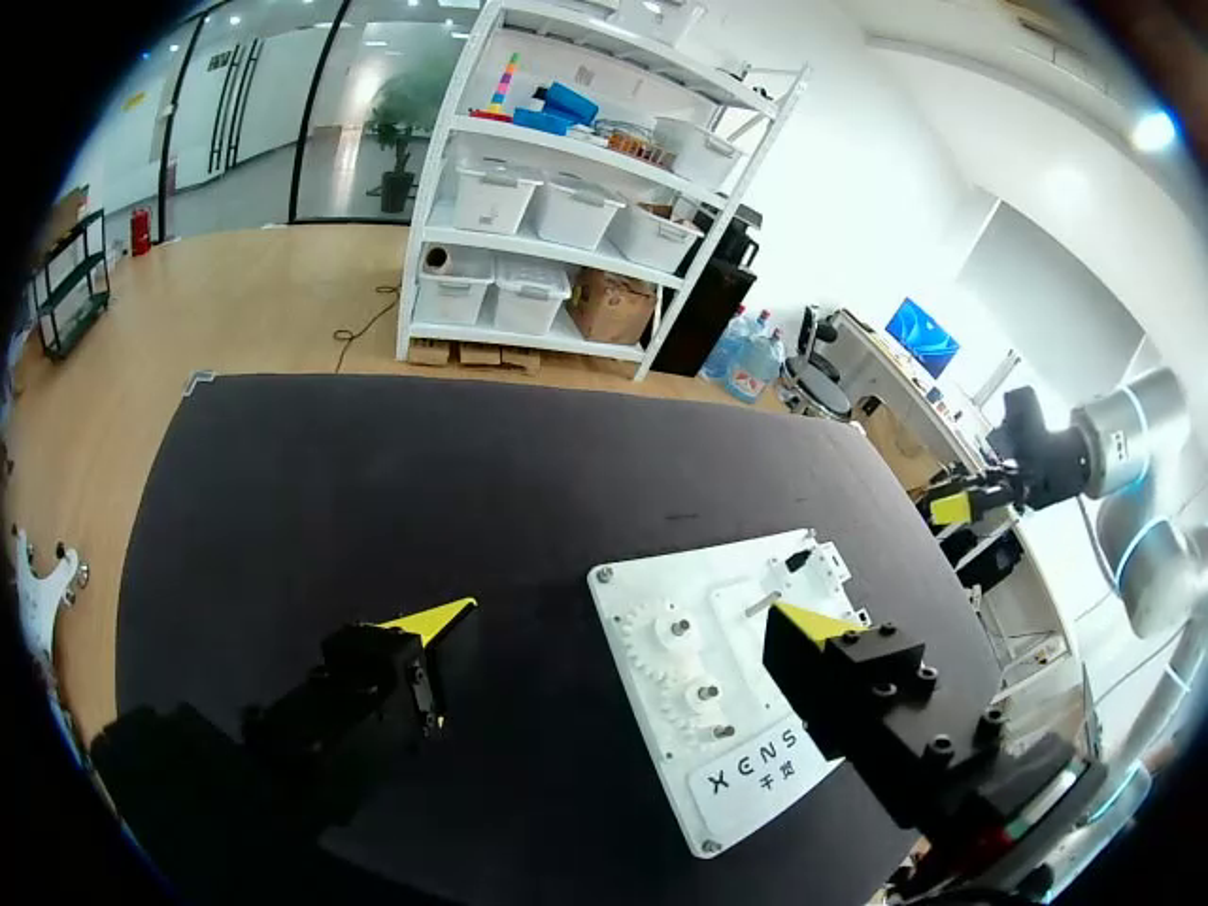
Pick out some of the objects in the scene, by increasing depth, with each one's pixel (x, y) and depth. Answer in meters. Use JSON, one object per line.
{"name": "white gear assembly board", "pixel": [729, 752], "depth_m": 0.230}
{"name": "white storage shelf", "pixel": [584, 150], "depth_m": 0.988}
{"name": "clear plastic storage bin", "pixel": [493, 195], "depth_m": 0.996}
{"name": "white storage shelf", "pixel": [438, 229], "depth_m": 1.006}
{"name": "clear plastic storage bin", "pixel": [701, 155], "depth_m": 1.077}
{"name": "clear plastic storage bin", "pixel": [569, 210], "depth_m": 1.150}
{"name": "clear plastic storage bin", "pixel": [455, 295], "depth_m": 1.236}
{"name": "clear plastic storage bin", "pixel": [644, 236], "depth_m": 1.314}
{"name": "cardboard box", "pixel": [421, 352], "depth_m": 1.319}
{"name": "clear plastic storage bin", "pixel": [531, 291], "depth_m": 1.325}
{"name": "cardboard box", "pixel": [470, 353], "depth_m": 1.437}
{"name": "cardboard box", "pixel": [604, 306], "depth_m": 1.518}
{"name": "white storage shelf", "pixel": [563, 336], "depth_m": 1.552}
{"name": "large water bottle", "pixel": [759, 361], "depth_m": 1.874}
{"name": "large water bottle", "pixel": [740, 329], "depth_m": 1.903}
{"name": "computer monitor", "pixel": [910, 325], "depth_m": 2.308}

